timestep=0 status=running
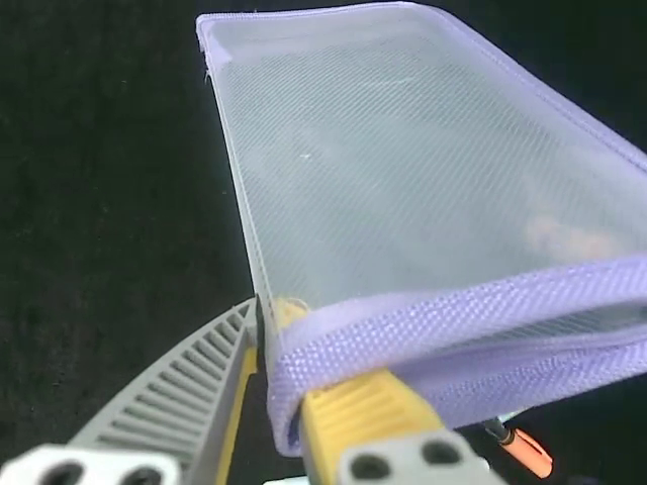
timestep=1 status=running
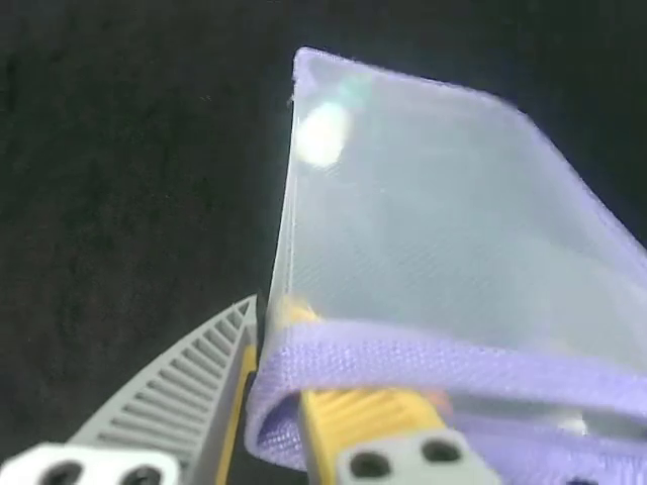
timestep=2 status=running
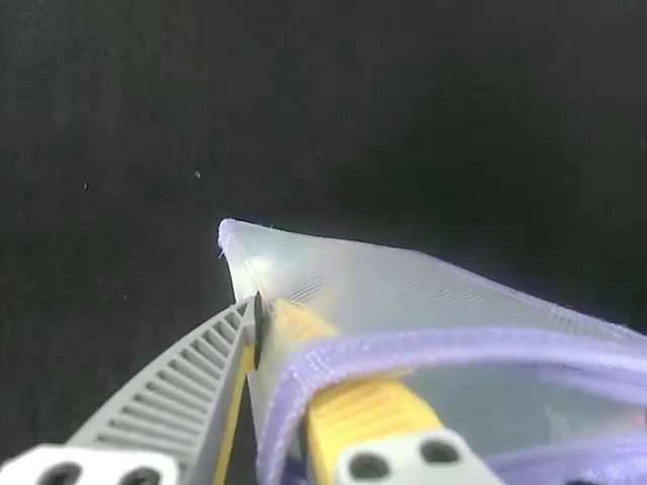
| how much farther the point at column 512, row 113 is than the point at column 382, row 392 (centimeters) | 21.4 |
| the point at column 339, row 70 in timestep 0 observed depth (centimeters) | 25.5 |
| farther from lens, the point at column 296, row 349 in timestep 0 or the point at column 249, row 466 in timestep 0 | point at column 249, row 466 in timestep 0 |
